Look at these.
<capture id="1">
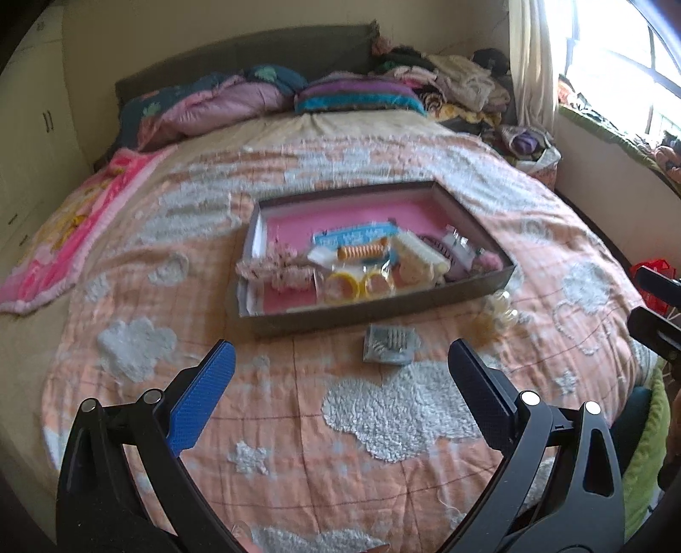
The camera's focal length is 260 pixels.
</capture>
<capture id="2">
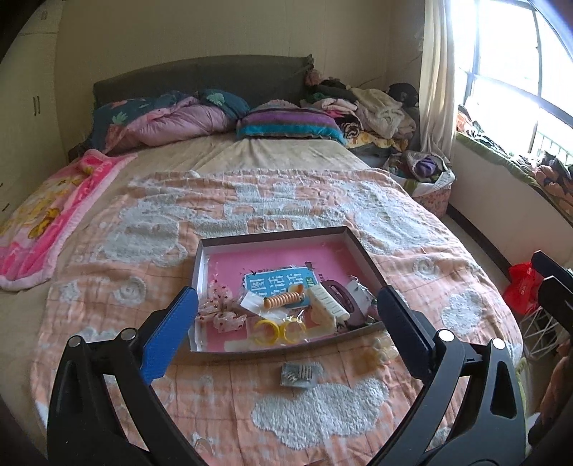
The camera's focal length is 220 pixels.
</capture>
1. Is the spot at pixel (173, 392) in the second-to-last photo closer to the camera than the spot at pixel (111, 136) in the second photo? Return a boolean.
true
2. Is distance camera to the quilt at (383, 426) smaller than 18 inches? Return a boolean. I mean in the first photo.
true
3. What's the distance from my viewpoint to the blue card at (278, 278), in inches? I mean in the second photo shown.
15 inches
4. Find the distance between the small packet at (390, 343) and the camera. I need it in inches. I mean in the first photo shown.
9 inches
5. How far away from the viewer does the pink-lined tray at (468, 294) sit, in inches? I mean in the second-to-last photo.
10 inches
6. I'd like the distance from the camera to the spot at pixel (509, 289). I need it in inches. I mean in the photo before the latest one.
11 inches
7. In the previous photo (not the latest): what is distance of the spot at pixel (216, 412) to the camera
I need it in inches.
8 inches
